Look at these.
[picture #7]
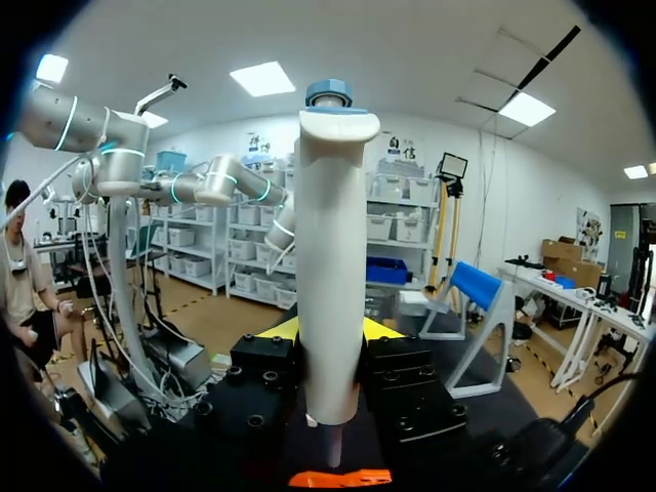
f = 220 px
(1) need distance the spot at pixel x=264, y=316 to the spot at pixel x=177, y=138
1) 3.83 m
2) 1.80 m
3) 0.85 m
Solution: 1) 3.83 m
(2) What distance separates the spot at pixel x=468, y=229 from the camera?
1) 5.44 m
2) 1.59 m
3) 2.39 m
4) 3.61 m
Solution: 3) 2.39 m
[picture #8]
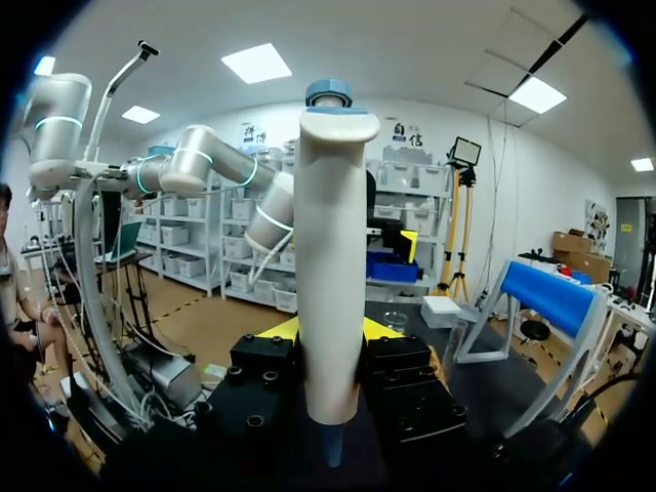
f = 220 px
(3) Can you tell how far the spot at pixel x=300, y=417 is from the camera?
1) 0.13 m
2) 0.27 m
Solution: 2) 0.27 m
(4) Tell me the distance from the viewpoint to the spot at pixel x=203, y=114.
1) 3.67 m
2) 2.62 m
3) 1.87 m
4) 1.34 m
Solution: 2) 2.62 m
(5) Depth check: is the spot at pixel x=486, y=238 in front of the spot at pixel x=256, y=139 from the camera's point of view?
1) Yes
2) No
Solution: 1) Yes
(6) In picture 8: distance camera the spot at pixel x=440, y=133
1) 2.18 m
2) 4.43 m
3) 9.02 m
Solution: 1) 2.18 m
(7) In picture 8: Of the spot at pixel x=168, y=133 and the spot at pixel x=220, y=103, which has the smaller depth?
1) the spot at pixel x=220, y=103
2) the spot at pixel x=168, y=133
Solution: 1) the spot at pixel x=220, y=103
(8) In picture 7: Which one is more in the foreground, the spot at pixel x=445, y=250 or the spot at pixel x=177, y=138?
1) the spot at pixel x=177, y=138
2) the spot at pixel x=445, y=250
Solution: 2) the spot at pixel x=445, y=250
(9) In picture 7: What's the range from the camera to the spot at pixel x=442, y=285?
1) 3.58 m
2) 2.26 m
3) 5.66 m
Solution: 2) 2.26 m
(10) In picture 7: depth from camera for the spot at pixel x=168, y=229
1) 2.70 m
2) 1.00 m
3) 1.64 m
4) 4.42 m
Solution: 1) 2.70 m
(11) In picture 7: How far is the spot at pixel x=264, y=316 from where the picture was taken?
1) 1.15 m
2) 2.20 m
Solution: 2) 2.20 m
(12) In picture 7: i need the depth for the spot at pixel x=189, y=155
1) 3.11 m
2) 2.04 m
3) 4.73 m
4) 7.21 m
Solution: 1) 3.11 m
